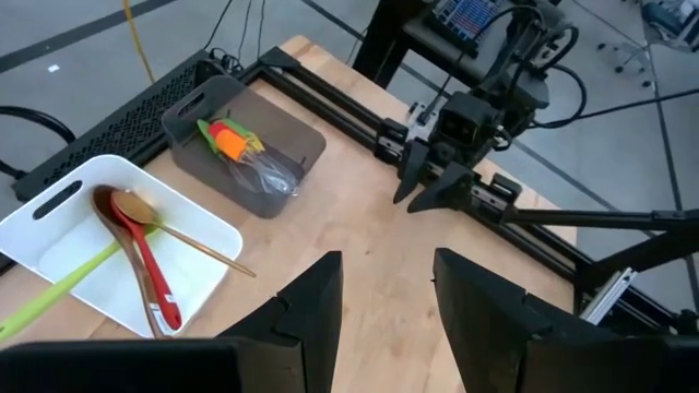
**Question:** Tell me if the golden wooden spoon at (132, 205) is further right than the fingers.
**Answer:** no

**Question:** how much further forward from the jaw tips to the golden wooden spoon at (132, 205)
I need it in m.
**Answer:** 0.294 metres

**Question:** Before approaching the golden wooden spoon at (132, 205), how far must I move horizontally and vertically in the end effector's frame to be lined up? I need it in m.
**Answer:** 0.274 metres to the left / 0.094 metres down

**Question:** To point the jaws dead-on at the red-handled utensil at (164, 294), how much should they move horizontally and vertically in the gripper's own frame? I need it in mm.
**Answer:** 202 millimetres to the left / 156 millimetres down

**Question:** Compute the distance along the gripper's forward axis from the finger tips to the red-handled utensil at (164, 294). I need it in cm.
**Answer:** 20.5 centimetres

